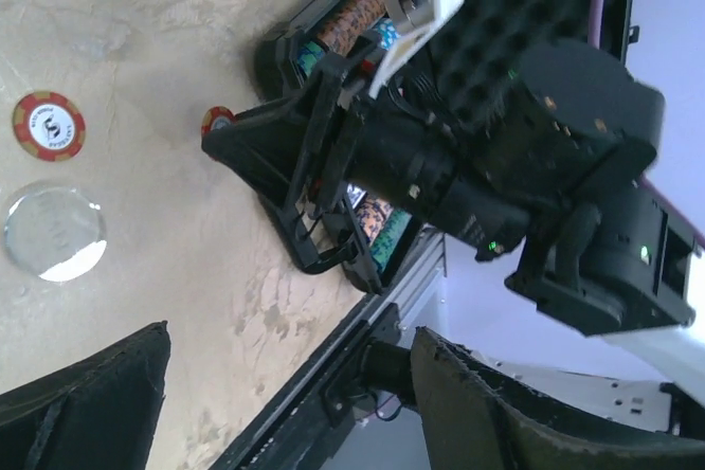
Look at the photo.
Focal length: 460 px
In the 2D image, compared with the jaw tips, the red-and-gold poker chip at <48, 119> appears higher.
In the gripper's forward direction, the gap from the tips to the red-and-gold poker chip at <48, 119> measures 0.16m.
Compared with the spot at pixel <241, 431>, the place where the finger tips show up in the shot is higher.
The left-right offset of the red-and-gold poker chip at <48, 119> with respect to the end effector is 0.15m left.
